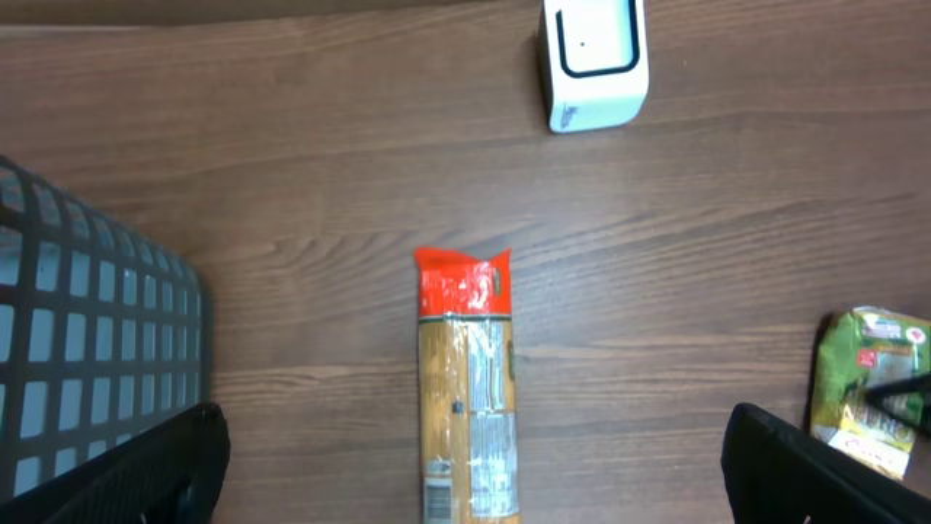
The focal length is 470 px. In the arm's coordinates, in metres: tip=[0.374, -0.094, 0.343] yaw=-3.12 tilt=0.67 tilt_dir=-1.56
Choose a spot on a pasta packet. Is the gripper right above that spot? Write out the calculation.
Pasta packet: at (469, 393)
Where the gripper would land: (463, 383)
Gap right in the image ≈ 0.006 m
Gap up in the image ≈ -0.008 m
Image right, in the arm's axes = (cos(yaw), sin(yaw)) = (cos(-3.12), sin(-3.12)) = (-1.000, -0.022)
Image up, in the arm's axes = (-sin(yaw), cos(yaw)) = (0.022, -1.000)
Move = gap right · image right + gap up · image up = 0.006 · (-1.000, -0.022) + (-0.008) · (0.022, -1.000) = (-0.006, 0.008) m
Goal = tip + move = (0.374, -0.094) + (-0.006, 0.008) = (0.368, -0.086) m
Length of the move = √((-0.006)² + 0.008²) = 0.010 m
Lined up (within 0.02 m)? 0.010 < 0.02, so yes
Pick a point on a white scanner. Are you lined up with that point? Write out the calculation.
White scanner: at (595, 61)
Where the gripper would land: (463, 383)
Gap right in the image ≈ 0.117 m
Gap up in the image ≈ 0.286 m
Image right, in the arm's axes = (cos(yaw), sin(yaw)) = (cos(-3.12), sin(-3.12)) = (-1.000, -0.022)
Image up, in the arm's axes = (-sin(yaw), cos(yaw)) = (0.022, -1.000)
Move = gap right · image right + gap up · image up = 0.117 · (-1.000, -0.022) + 0.286 · (0.022, -1.000) = (-0.111, -0.289) m
Goal = tip + move = (0.374, -0.094) + (-0.111, -0.289) = (0.263, -0.383) m
Length of the move = √((-0.111)² + (-0.289)²) = 0.310 m
Lined up (within 0.02 m)? 0.310 ≥ 0.02, so no
